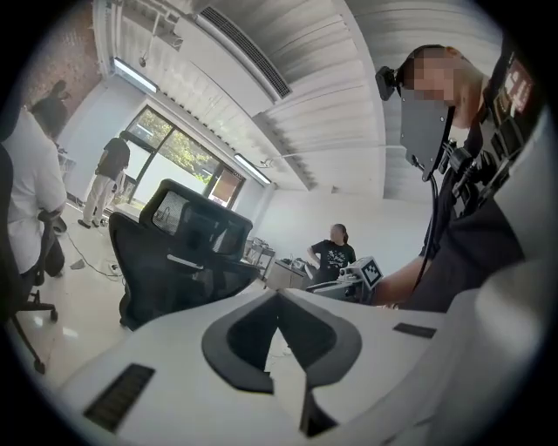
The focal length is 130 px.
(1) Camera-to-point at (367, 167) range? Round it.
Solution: approximately 2.6 m
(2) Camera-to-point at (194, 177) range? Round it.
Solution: approximately 3.7 m
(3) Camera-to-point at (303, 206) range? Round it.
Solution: approximately 4.4 m
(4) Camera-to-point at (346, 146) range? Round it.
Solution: approximately 2.3 m
